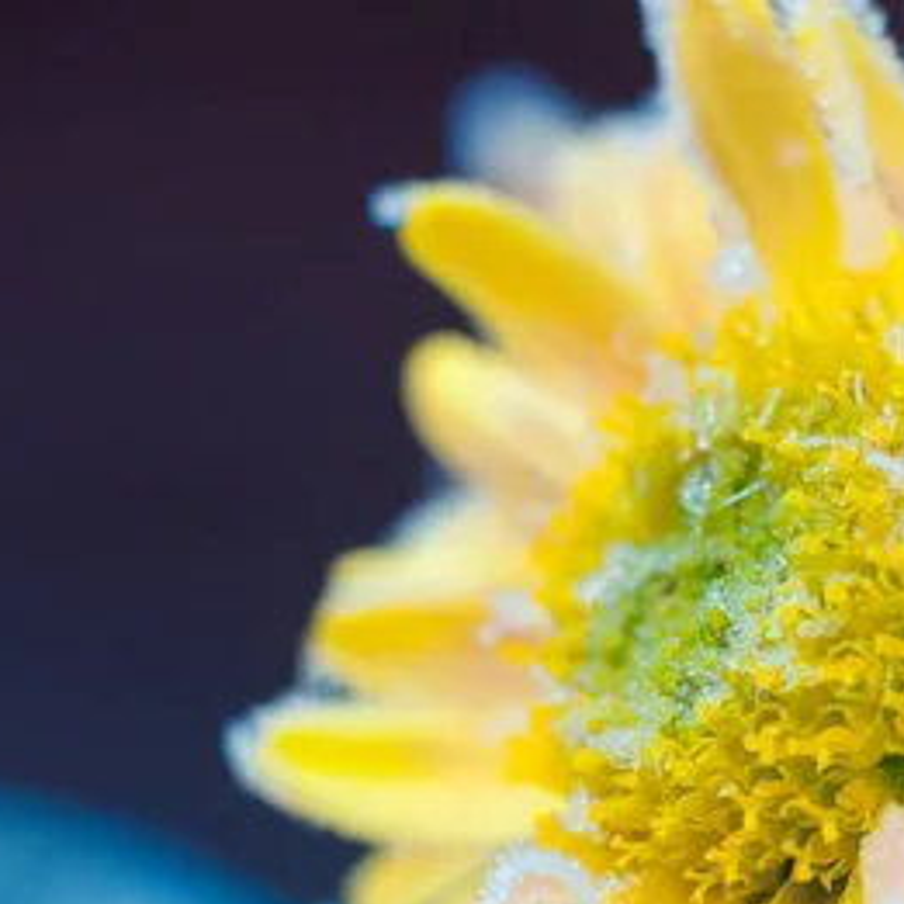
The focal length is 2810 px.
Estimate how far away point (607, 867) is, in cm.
8.0
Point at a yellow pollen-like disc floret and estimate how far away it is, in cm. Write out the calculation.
Location: (770, 597)
Edges: (659, 867), (888, 299)
Span in pixels = sqrt((888 - 659)**2 + (867 - 299)**2) = 612 px
Real span ~ 1.7 cm
Distance = focal length * real span / span in pixels = 2810 * 1.7 / 612 = 7.8 cm
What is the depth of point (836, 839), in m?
0.076
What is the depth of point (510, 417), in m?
0.093
